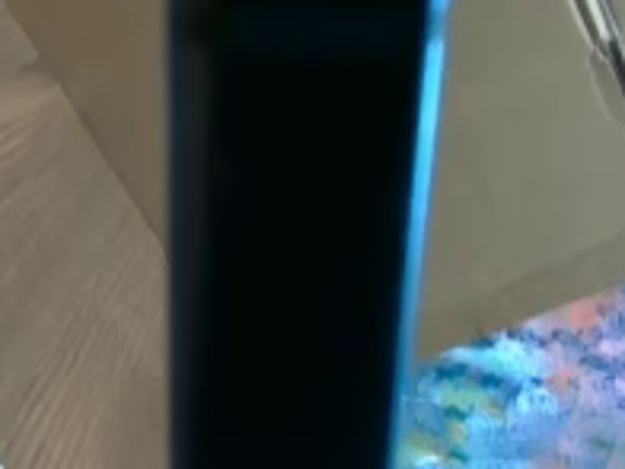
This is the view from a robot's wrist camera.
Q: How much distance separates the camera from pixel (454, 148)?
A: The camera is 961mm from pixel (454, 148).
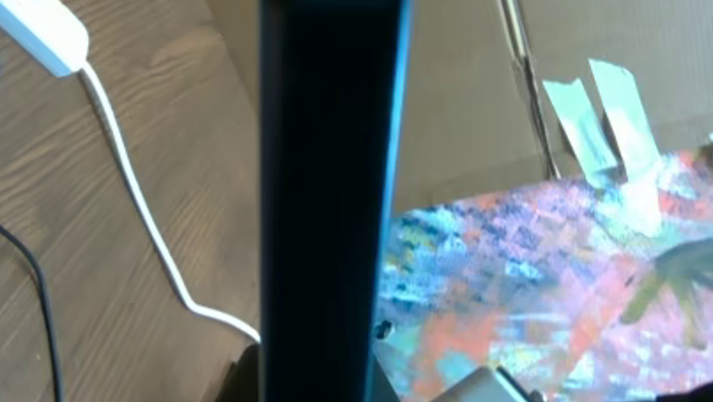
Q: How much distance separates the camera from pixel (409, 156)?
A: The camera is 1011mm from pixel (409, 156).
